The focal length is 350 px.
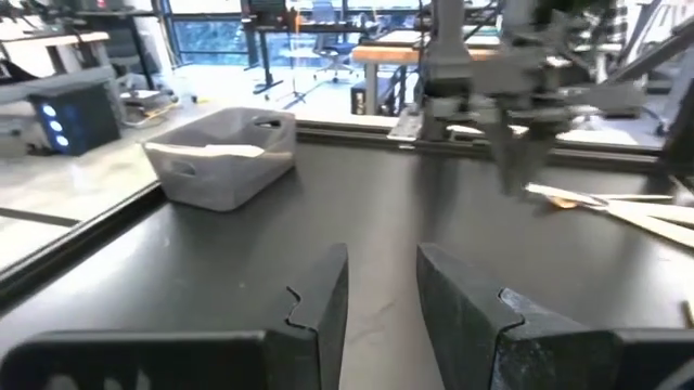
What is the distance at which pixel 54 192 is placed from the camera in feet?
7.57

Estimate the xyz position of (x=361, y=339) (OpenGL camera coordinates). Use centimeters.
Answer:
(0.9, -11.5, -28.5)

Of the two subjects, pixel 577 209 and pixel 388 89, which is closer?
pixel 577 209

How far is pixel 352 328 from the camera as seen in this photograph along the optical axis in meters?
0.30

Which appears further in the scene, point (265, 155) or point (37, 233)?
point (37, 233)

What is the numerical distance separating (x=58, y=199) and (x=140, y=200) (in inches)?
92.08

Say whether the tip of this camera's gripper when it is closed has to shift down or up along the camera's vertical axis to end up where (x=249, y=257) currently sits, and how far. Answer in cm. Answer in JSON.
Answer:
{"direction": "down", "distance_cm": 4.5}

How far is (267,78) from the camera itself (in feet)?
14.07

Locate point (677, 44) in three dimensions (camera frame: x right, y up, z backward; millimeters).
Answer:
(428, 202, -457)

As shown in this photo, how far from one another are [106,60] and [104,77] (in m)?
0.30

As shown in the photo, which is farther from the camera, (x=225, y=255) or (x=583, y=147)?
(x=583, y=147)

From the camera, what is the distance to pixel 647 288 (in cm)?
32.4

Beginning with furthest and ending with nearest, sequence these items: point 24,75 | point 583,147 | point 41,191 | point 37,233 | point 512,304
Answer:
point 24,75 → point 41,191 → point 37,233 → point 583,147 → point 512,304

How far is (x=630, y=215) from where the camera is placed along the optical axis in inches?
16.65

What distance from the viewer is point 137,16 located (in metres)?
3.56

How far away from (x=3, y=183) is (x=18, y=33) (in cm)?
121.2

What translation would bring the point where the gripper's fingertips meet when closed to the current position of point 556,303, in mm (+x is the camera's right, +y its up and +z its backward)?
(174, -75, -202)

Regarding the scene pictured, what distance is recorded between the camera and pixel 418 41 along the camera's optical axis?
6.203 feet

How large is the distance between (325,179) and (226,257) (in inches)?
8.13

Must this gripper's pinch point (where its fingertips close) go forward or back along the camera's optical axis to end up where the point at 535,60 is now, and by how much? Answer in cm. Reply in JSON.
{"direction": "forward", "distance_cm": 16.9}

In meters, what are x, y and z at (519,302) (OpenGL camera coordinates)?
(0.033, -0.020, -0.067)

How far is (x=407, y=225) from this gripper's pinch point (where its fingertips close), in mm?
321

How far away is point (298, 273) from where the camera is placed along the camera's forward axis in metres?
0.36

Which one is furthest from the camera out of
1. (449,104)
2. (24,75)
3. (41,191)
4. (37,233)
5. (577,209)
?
(24,75)

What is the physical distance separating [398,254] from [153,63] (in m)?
4.75

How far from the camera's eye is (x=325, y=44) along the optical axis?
13.288 ft

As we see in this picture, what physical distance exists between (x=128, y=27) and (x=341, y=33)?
2188 millimetres
